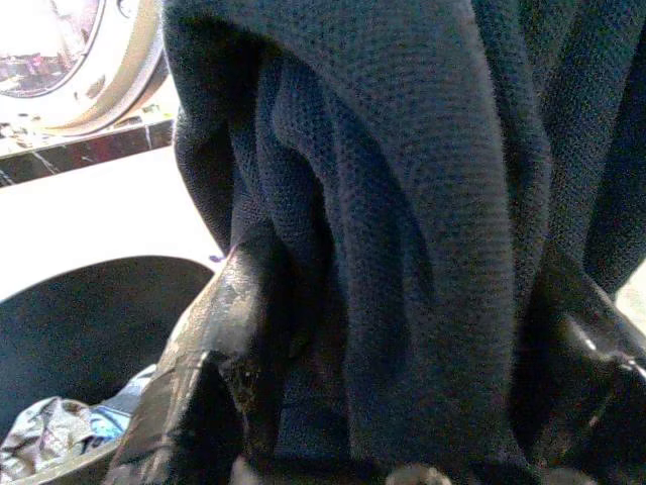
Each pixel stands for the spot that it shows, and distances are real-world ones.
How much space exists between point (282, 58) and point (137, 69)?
0.839ft

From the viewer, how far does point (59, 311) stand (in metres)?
0.412

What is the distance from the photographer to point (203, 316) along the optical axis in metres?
0.061

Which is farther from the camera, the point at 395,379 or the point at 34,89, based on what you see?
the point at 34,89

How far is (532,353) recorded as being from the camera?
62 millimetres

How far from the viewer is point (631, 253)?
88mm

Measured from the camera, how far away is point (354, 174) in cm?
6.0

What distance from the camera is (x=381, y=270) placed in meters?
0.061

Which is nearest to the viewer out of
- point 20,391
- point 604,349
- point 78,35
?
point 604,349

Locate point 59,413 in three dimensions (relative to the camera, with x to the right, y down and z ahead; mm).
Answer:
(-255, 176, 398)

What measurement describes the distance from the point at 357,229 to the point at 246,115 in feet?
0.126

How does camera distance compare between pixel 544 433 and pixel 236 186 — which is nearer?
pixel 544 433

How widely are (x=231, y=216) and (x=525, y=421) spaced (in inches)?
2.96

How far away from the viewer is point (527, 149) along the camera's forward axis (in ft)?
0.202

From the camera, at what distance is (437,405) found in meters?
0.061

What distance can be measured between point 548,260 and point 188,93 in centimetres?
7.1

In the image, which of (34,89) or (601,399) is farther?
(34,89)

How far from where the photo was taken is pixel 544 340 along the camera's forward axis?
61 mm

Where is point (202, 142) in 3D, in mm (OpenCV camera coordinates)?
(-25, -20, 87)

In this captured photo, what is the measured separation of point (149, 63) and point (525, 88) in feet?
0.916

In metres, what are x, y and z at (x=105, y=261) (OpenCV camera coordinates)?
(-0.228, 0.028, 0.433)

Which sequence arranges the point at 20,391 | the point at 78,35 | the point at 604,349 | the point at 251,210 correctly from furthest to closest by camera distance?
1. the point at 20,391
2. the point at 78,35
3. the point at 251,210
4. the point at 604,349
